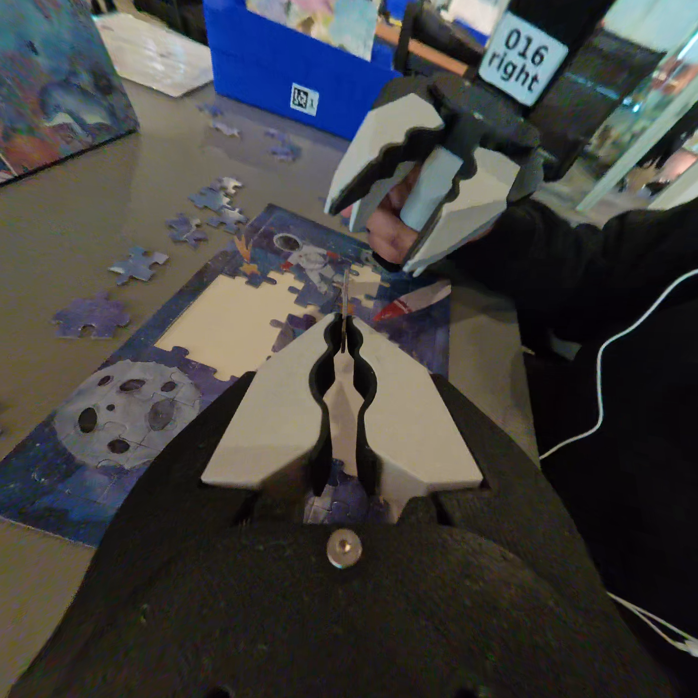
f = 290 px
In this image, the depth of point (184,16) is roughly 1528 millimetres.
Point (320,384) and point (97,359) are 156 millimetres apart.
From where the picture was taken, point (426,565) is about 48 millimetres away.
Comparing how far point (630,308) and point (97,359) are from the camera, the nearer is point (97,359).
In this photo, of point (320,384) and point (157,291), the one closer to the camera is point (320,384).
